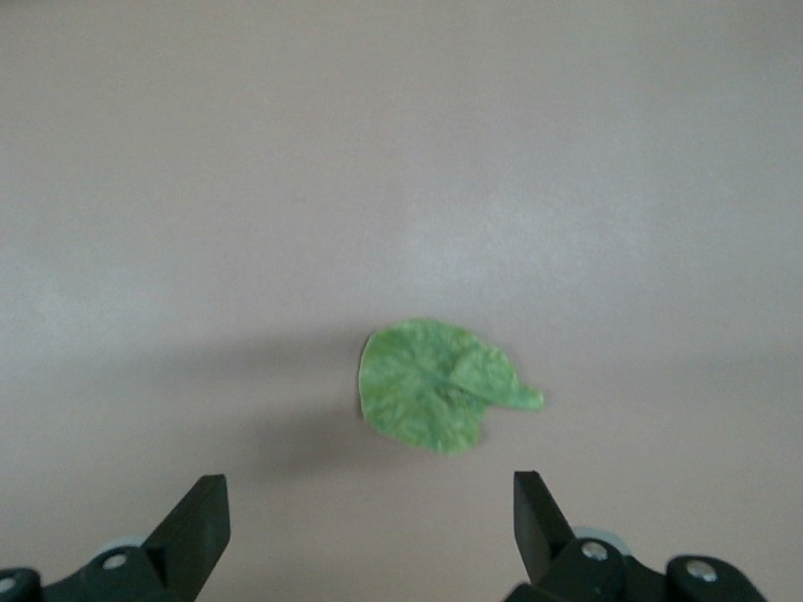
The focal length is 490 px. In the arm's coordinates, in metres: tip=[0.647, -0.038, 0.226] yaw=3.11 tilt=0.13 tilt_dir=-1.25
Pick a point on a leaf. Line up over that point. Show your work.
Leaf: at (430, 379)
Where the gripper would land: (401, 379)
Error right in the picture ≈ 0.024 m
Error up in the picture ≈ 0.000 m
Picture right, in the arm's axes = (cos(yaw), sin(yaw)) = (cos(3.11), sin(3.11)) = (-1.000, 0.032)
Picture up, in the arm's axes = (-sin(yaw), cos(yaw)) = (-0.032, -1.000)
Move = error right × picture right + error up × picture up = 0.024 × (-1.000, 0.032) + 0.000 × (-0.032, -1.000) = (-0.024, 0.001) m
New position = tip + move = (0.647, -0.038) + (-0.024, 0.001) = (0.623, -0.037) m
Length of the move = √((-0.024)² + 0.001²) = 0.024 m
Lined up before the move (within 0.02 m)? 0.024 ≥ 0.02, so no
